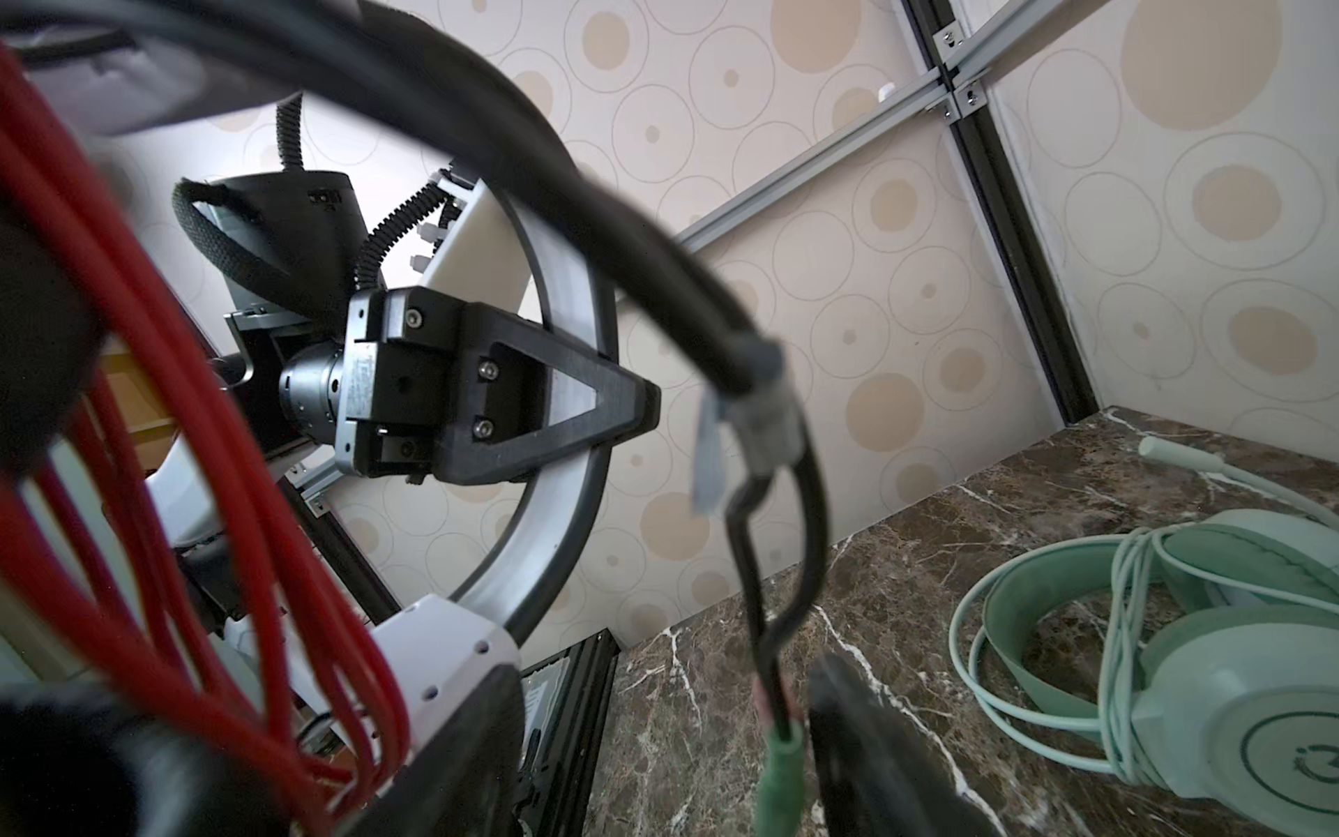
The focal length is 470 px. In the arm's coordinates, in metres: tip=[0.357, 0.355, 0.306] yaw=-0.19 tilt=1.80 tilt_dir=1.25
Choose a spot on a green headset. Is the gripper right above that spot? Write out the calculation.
Green headset: pixel (1211, 716)
Spot straight below the gripper: below the image
Error right in the image ≈ 0.178 m
Error up in the image ≈ 0.103 m
Image right, in the arm's axes = (cos(yaw), sin(yaw)) = (cos(-0.19), sin(-0.19)) = (0.982, -0.189)
Image up, in the arm's axes = (-sin(yaw), cos(yaw)) = (0.189, 0.982)
Move = error right × image right + error up × image up = 0.178 × (0.982, -0.189) + 0.103 × (0.189, 0.982) = (0.194, 0.068) m
Goal = tip + move = (0.357, 0.355) + (0.194, 0.068) = (0.551, 0.423) m
Length of the move = √(0.194² + 0.068²) = 0.206 m
Lined up (within 0.02 m)? 0.206 ≥ 0.02, so no
